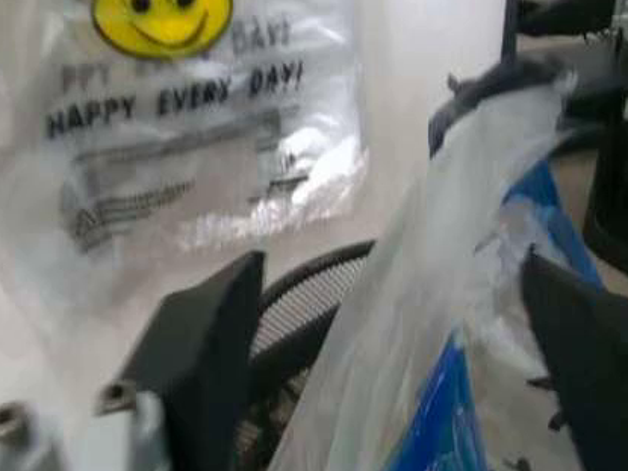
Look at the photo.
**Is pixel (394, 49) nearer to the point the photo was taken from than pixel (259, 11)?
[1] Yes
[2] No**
2

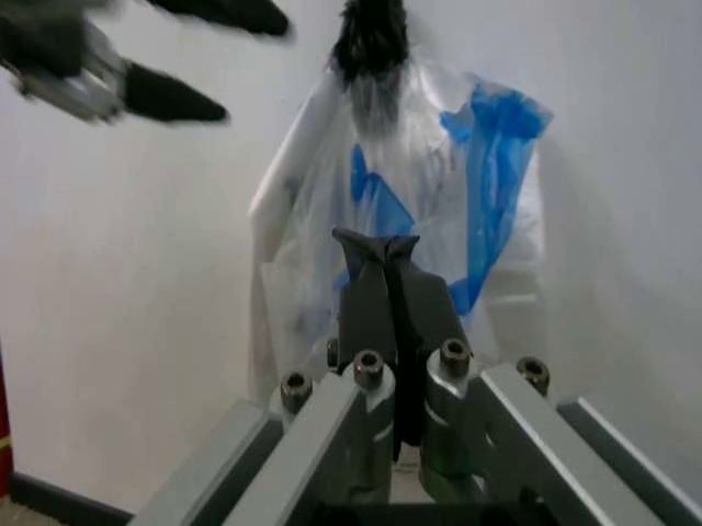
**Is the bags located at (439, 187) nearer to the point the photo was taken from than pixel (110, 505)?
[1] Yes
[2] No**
1

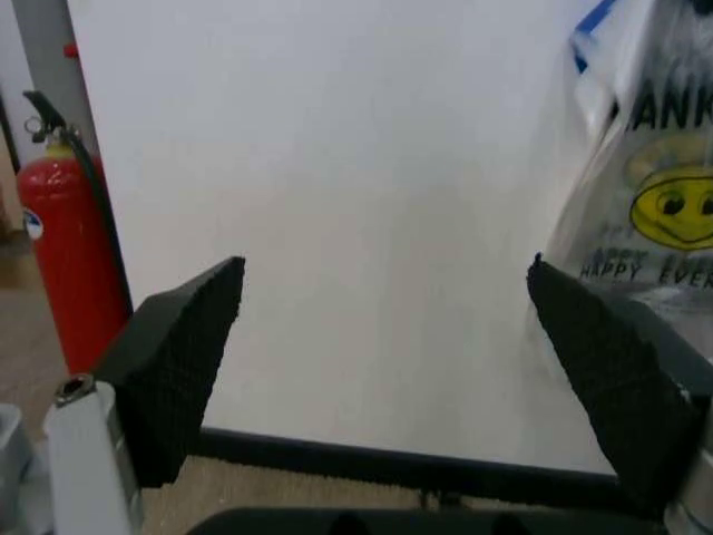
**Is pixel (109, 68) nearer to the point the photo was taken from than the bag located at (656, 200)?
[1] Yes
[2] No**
2

